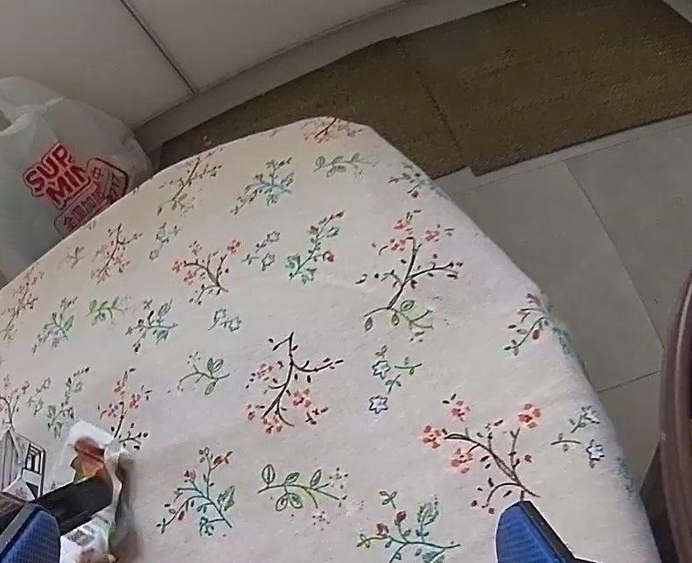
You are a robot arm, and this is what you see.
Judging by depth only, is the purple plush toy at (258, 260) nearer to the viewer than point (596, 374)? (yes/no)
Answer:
I can't find the purple plush toy in this picture.
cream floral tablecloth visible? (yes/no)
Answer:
yes
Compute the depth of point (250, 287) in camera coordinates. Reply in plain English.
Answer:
Point (250, 287) lies at roughly 32.3 centimeters from the camera.
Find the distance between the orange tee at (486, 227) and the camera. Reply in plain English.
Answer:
I can't find the orange tee in this picture.
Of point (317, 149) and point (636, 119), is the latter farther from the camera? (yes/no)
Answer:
yes
